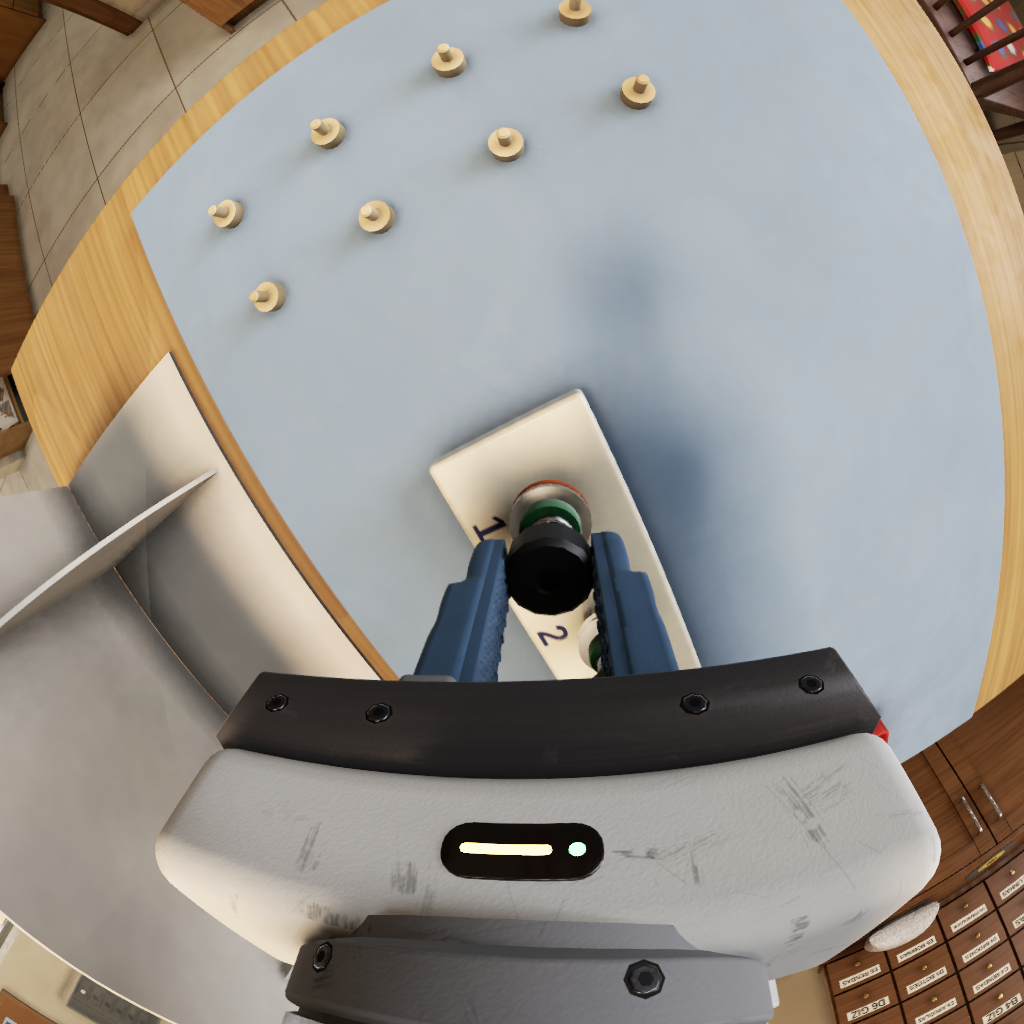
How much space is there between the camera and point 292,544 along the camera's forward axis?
273mm

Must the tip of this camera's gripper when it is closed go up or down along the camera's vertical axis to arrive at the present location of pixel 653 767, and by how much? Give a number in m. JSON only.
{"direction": "down", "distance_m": 0.018}

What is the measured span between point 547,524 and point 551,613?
30 millimetres

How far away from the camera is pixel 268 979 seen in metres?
0.146

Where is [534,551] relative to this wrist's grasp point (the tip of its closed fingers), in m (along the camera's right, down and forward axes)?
(-0.006, -0.005, -0.018)

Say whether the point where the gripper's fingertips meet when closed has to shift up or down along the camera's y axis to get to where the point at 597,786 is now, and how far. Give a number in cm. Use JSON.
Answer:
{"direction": "down", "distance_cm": 1.8}

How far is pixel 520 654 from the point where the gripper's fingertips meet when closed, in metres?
0.134

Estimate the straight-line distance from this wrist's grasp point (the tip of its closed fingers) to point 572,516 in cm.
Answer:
2.4

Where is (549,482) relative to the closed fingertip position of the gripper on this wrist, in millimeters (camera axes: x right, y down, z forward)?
(2, -29, 26)

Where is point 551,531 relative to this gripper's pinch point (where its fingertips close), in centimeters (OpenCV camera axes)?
(-0.1, -1.1, -1.3)

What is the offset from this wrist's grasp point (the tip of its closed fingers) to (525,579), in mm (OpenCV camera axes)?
(-9, 5, -13)

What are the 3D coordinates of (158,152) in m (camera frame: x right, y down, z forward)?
(-0.232, -0.236, 0.176)

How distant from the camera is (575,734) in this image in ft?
0.204

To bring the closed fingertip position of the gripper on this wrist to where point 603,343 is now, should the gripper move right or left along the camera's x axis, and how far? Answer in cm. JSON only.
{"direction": "right", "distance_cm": 2.9}

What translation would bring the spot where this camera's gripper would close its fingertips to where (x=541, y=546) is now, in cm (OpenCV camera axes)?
(-0.4, -0.6, -1.8)

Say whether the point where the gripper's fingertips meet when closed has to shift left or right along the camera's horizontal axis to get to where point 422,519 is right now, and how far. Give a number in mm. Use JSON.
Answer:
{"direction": "left", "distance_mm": 61}

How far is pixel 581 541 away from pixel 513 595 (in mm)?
29

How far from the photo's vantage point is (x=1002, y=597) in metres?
0.245

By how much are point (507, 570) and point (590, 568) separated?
27mm

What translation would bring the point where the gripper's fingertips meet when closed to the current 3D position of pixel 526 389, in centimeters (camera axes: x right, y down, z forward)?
(-0.6, -7.5, 5.4)
